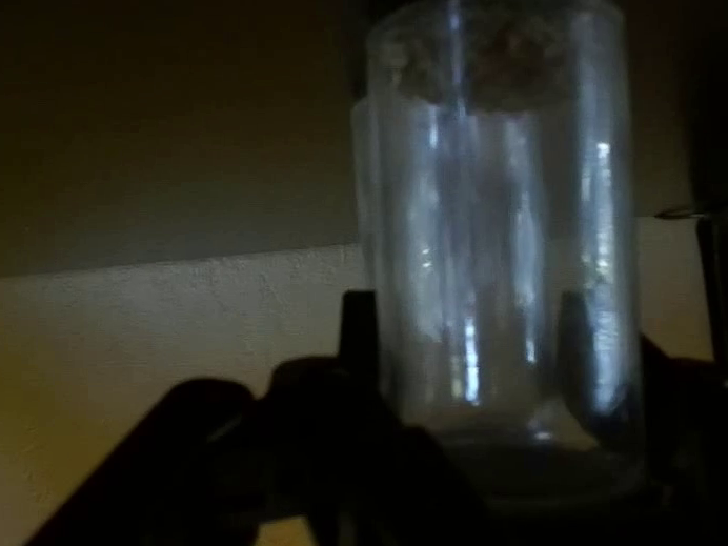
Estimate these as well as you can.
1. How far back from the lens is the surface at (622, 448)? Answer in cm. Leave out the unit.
11.2
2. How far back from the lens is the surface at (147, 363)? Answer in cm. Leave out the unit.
56.0
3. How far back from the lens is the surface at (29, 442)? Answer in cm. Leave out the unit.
58.2
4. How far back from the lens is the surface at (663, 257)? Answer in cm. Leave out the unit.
49.9
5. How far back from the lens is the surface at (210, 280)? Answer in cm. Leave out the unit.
54.8
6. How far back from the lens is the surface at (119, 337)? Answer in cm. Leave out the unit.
56.1
